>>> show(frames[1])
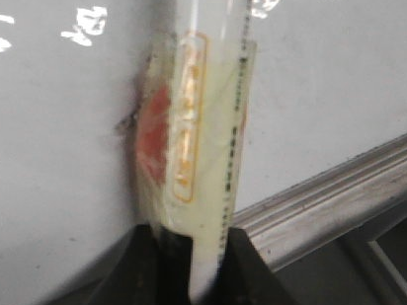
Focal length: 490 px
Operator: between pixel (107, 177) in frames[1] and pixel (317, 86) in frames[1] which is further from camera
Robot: pixel (317, 86) in frames[1]
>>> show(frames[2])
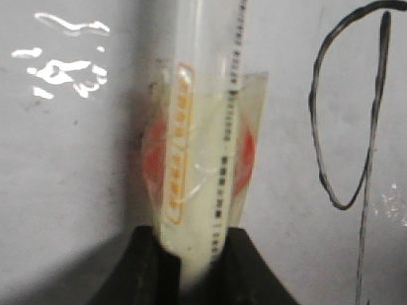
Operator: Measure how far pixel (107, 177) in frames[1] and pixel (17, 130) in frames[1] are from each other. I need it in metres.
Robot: 0.025
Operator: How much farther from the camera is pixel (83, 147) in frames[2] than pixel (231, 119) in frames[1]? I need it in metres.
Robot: 0.021
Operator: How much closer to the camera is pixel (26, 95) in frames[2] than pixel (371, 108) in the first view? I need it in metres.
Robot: 0.052
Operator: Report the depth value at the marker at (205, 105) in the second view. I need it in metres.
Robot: 0.097
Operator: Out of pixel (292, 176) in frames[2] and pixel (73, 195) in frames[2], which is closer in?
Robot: pixel (73, 195) in frames[2]
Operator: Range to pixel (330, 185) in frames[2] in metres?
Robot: 0.164
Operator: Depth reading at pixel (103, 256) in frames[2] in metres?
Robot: 0.128
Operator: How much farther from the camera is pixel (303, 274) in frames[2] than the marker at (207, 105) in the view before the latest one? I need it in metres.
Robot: 0.077
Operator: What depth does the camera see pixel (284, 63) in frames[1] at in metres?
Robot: 0.136
